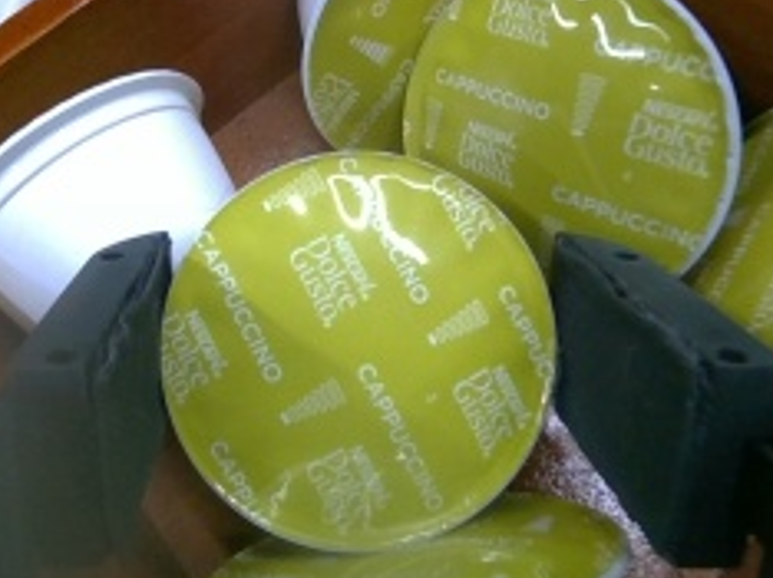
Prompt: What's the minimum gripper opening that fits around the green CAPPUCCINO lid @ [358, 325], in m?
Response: 0.045

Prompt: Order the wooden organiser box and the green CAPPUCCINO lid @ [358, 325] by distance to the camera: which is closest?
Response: green CAPPUCCINO lid

